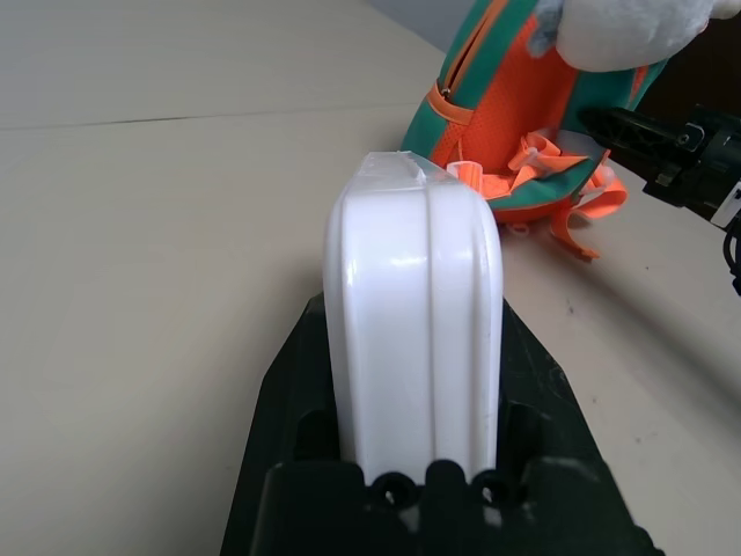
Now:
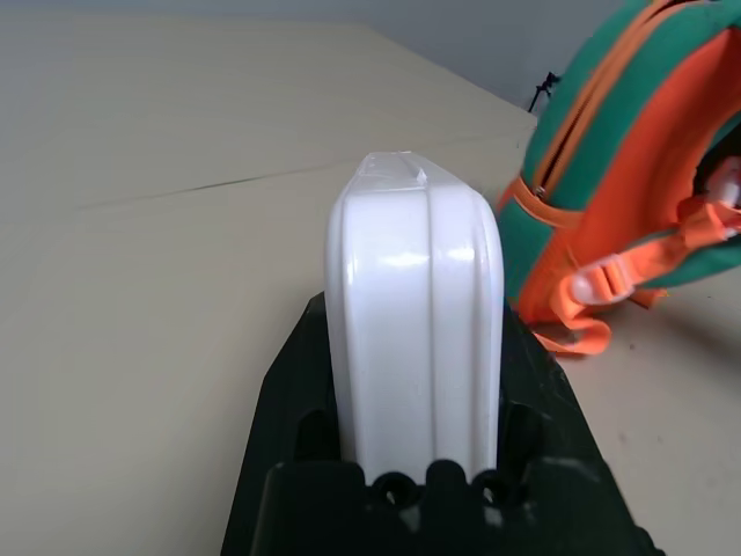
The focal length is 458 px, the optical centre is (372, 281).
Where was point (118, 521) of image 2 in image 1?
[11, 467]
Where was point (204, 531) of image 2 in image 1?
[114, 478]
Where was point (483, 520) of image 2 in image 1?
on the gripper
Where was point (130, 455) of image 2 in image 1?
[32, 396]
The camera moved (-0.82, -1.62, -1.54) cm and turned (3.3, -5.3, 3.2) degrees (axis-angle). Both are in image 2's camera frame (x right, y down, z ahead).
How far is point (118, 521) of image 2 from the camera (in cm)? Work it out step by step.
Match in image 1: (11, 467)
Lens distortion: small
With the camera's turn undone = (11, 467) rotated by (-3.3, 5.3, -3.2) degrees = (78, 503)
Disparity in x = 78 - 118 = -40 px
Pixels from centre = 78 - 372 = -294 px
Depth = (focal length * move right - pixels from centre * move ahead) / disparity = (458 * (-0.82) - (-294) * (-1.54)) / (-40) = (-375.56 - 452.76) / (-40) = -828.32 / (-40) = 20.7 cm
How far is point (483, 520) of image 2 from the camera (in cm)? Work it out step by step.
Match in image 1: it moves with the camera, so can't triangulate
Depth by eye ≈ 5.7 cm
